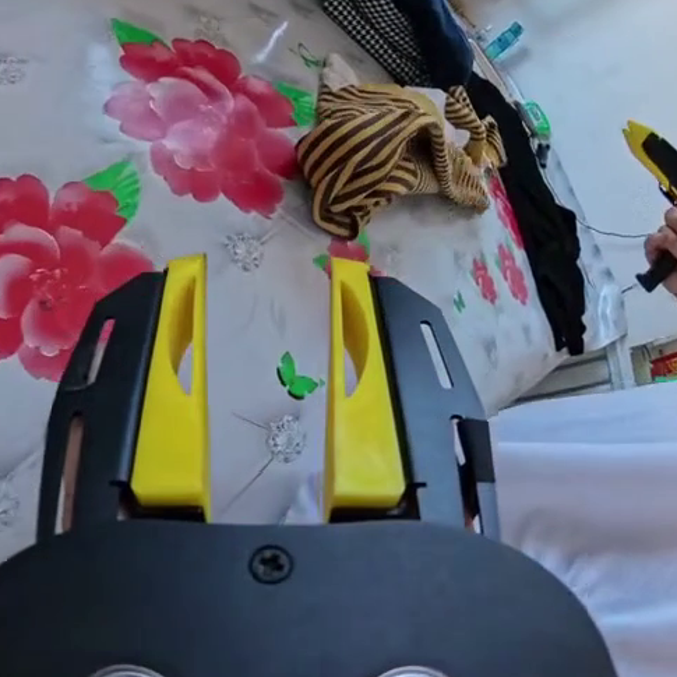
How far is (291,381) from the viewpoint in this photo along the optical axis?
30.2 centimetres

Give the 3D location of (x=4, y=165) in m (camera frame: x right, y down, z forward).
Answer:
(-0.211, -0.101, 0.172)

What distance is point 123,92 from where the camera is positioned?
0.24 meters

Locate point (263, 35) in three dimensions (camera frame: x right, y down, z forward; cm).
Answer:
(-8.5, -37.4, 38.5)

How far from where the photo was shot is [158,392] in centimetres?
7.7

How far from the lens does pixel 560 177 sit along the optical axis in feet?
5.29

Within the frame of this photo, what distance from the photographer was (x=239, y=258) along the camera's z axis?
0.961ft

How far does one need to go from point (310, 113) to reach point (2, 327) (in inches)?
15.30

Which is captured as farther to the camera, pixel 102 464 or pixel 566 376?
pixel 566 376

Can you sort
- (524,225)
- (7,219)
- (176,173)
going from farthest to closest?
(524,225), (176,173), (7,219)

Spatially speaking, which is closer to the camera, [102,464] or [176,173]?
[102,464]

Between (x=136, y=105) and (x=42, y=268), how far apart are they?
160 mm

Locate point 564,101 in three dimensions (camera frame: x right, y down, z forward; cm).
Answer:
(118.0, -109.5, 155.4)

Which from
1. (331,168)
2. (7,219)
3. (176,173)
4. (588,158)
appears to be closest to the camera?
(7,219)

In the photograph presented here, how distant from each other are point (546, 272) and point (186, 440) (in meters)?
0.99

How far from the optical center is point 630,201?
57.97 inches

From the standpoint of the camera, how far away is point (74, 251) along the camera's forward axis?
20.4cm

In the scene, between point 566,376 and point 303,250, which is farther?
point 566,376

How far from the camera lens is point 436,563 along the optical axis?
0.06 metres

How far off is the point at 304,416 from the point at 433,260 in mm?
312

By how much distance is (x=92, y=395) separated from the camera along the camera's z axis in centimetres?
7.2

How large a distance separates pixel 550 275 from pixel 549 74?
1453 mm

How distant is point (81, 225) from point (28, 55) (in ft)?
0.52
